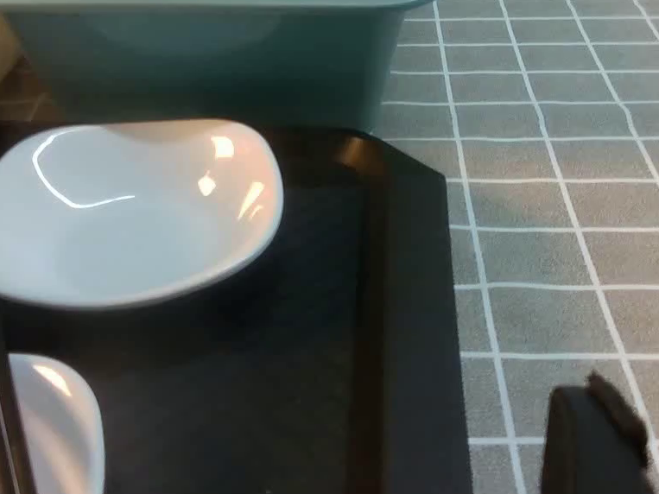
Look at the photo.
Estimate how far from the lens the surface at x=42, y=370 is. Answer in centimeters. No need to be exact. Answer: 27 cm
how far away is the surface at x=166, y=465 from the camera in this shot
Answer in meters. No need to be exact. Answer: 0.27 m
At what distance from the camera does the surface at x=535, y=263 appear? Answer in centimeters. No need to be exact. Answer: 35 cm
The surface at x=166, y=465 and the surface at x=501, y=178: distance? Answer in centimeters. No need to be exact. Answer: 22 cm
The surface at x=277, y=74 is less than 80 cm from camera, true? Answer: Yes
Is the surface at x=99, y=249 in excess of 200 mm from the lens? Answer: Yes
